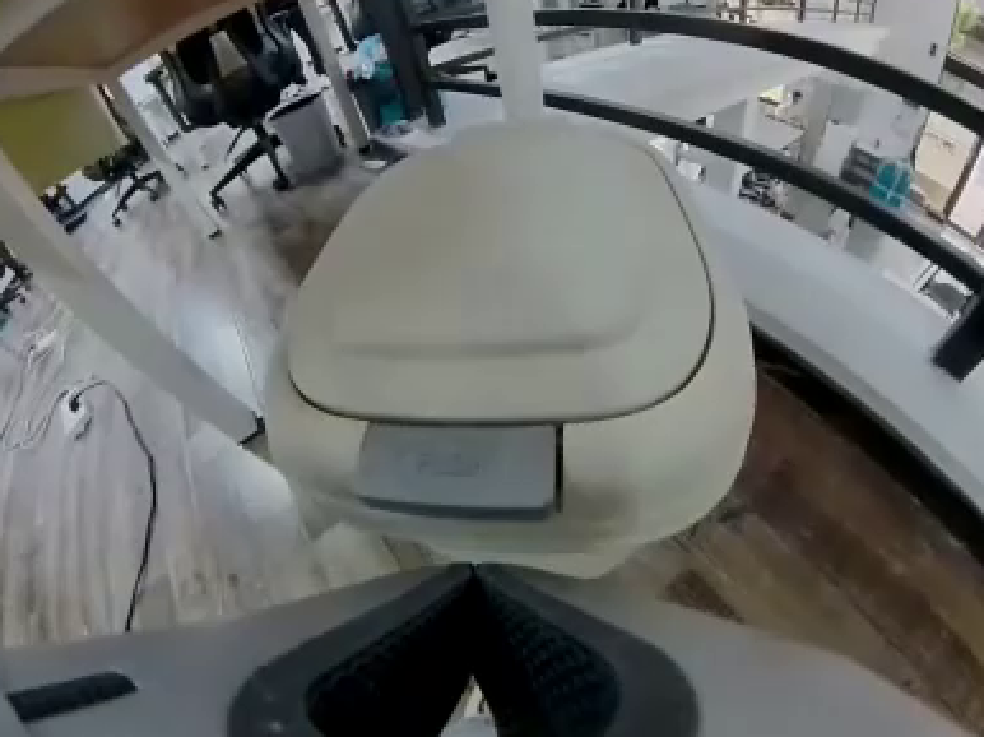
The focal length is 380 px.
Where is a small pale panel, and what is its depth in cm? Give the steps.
Location: (455, 467)
Opposite edges: (459, 516), (460, 426)
Size in pixels = sqrt((460 - 459)^2 + (516 - 426)^2) = 90 px
Physical size ≈ 2.8 cm
Distance = focal length * physical size / size in pixels = 380 * 2.8 / 90 = 11.8 cm
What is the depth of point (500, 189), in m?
0.195
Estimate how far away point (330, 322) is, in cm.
16.1
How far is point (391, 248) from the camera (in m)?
0.183
